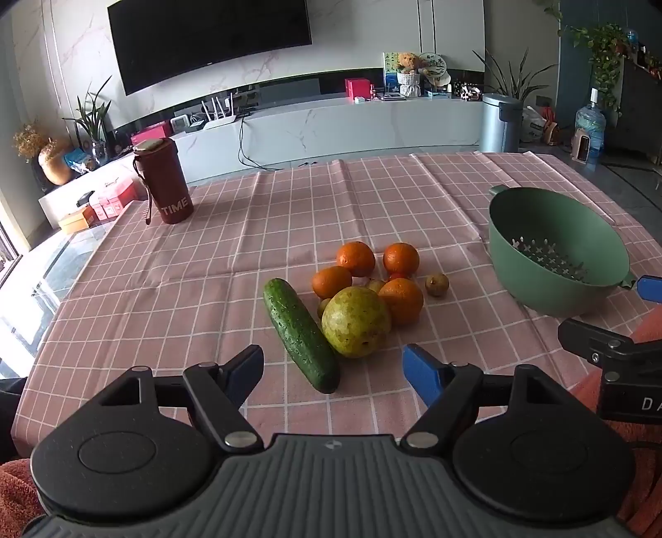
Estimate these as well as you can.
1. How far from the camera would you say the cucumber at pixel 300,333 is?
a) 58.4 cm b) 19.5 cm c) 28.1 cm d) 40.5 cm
c
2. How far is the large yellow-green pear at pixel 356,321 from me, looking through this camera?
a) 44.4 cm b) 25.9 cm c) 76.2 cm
b
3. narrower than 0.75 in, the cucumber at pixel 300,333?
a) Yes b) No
b
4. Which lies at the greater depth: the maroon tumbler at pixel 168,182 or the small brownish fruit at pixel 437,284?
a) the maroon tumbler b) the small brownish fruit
a
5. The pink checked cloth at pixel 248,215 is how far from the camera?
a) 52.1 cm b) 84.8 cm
a
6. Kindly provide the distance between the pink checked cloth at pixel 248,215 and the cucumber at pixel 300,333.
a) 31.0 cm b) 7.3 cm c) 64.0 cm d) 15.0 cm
a
